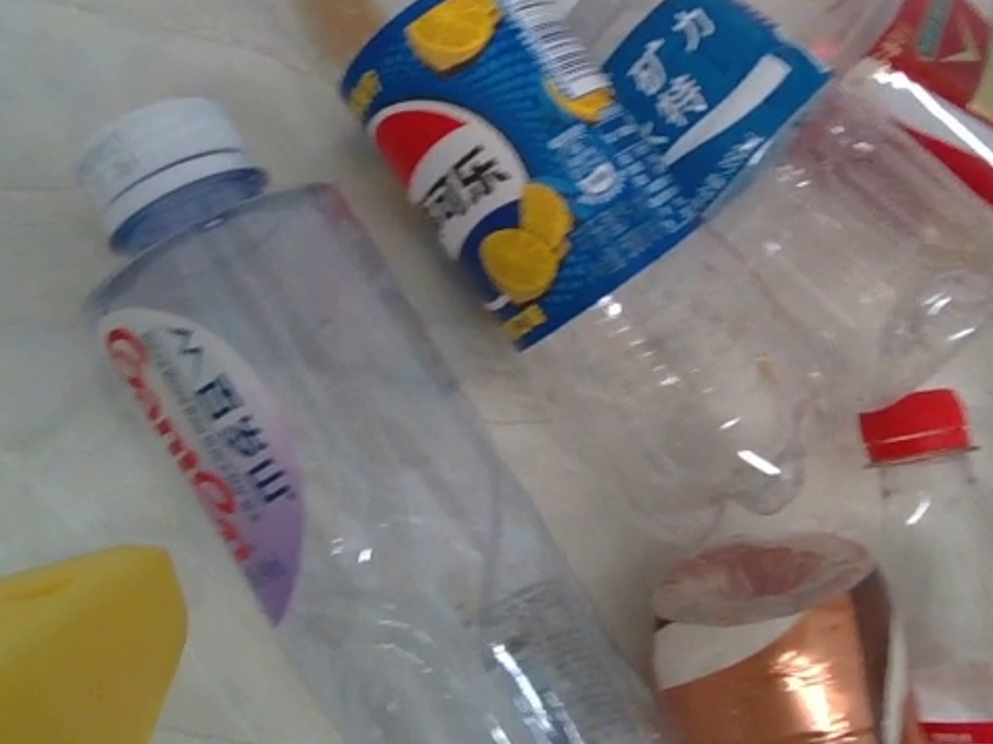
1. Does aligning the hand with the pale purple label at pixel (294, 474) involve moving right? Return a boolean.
False
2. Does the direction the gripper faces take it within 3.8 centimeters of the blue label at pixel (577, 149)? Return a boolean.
True
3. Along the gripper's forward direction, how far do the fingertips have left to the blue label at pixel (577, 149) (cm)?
~10.7 centimeters.
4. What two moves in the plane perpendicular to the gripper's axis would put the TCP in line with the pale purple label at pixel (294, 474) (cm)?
Left: 5.2 centimeters; down: 2.3 centimeters.
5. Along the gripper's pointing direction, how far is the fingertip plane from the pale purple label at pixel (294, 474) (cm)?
~4.8 centimeters.
